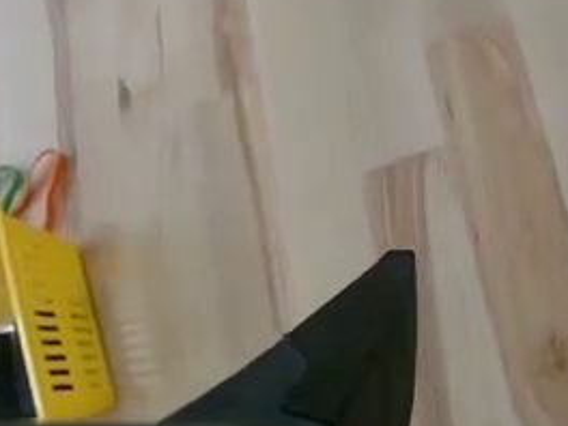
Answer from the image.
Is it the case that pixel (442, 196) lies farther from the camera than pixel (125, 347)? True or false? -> false
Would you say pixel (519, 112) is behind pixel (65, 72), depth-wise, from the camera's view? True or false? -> false
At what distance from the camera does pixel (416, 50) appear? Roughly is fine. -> 12 inches
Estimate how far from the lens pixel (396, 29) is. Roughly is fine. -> 13 inches
